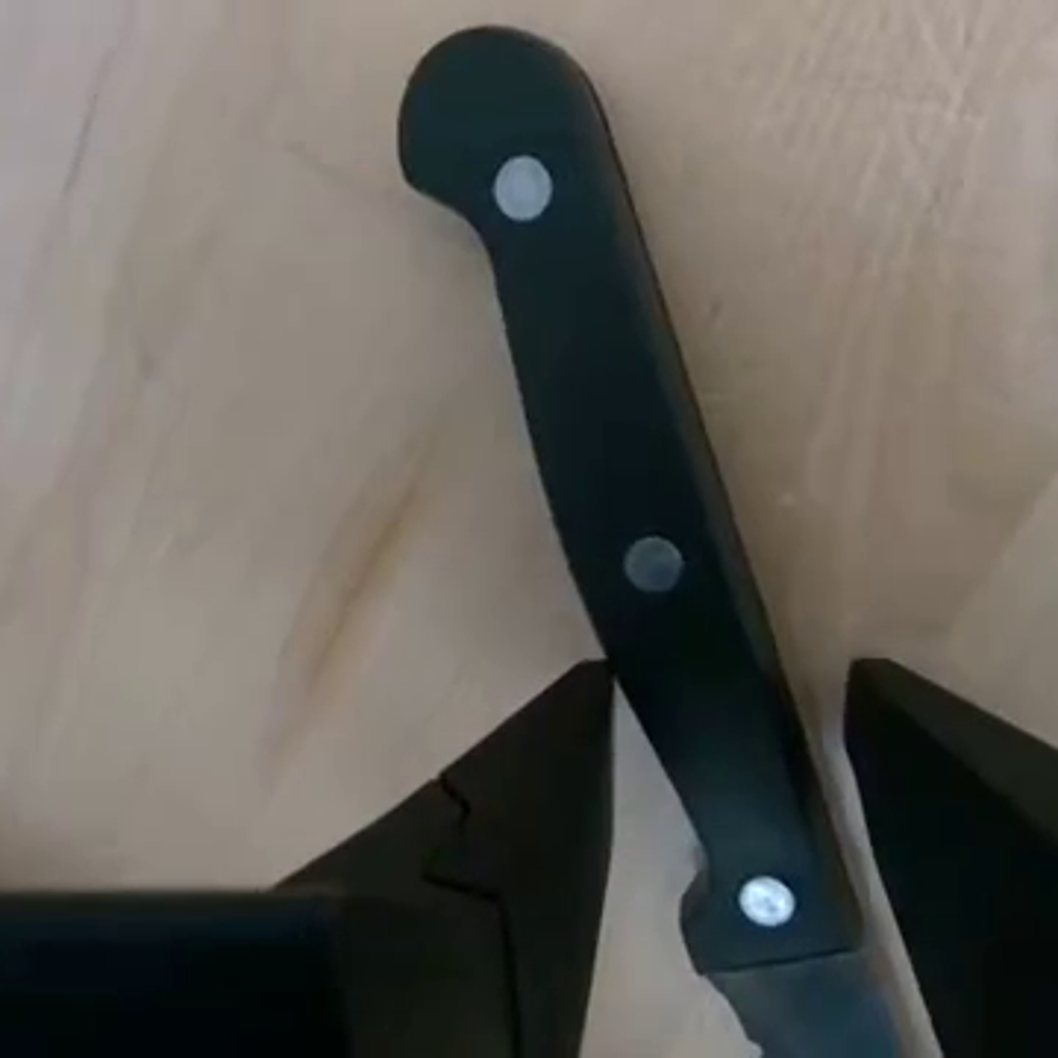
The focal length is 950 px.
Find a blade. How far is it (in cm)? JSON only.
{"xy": [806, 1003], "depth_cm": 8.9}
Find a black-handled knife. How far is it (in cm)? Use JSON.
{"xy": [506, 151], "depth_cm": 7.3}
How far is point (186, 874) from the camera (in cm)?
10.1
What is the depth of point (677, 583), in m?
0.079
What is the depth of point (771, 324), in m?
0.076
